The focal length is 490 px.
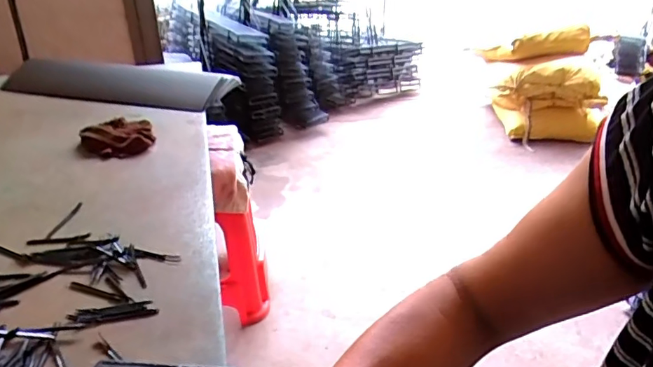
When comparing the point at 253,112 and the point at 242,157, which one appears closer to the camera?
the point at 242,157

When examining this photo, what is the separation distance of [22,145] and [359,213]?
1.14 metres

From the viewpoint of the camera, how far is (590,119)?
7.275 ft

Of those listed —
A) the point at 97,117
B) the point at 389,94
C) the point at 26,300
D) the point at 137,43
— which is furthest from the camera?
the point at 389,94

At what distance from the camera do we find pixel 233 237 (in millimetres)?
1231

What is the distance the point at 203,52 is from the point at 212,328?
165.9 centimetres

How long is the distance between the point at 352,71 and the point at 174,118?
4.648ft

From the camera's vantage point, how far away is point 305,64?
6.844ft

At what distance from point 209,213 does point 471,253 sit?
1.60 meters

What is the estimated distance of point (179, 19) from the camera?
2.28 metres

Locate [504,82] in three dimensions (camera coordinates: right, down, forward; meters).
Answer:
(0.812, -0.460, 2.226)

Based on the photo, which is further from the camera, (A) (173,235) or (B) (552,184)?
(B) (552,184)

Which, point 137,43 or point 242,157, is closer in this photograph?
point 242,157

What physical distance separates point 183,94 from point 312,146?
3.006ft

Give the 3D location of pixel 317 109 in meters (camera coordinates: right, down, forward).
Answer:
(-0.040, -0.339, 2.234)

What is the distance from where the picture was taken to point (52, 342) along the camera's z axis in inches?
22.62

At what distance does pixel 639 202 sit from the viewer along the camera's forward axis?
251 millimetres

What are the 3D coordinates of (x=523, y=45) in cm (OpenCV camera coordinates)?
(89.2, -62.3, 220.2)

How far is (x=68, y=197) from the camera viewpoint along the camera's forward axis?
83.0cm

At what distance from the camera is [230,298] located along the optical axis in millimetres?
1294

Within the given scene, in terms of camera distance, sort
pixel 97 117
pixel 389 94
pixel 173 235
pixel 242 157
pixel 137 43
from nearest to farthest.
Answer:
pixel 173 235
pixel 97 117
pixel 242 157
pixel 137 43
pixel 389 94

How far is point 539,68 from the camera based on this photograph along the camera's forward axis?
7.070 feet

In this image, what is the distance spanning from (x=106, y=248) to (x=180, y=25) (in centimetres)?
184.4
